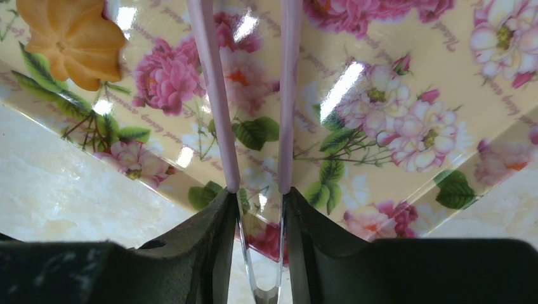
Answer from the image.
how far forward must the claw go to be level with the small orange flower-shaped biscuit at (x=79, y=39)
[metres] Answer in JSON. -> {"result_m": 0.029}
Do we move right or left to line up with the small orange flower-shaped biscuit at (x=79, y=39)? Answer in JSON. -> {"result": "left"}
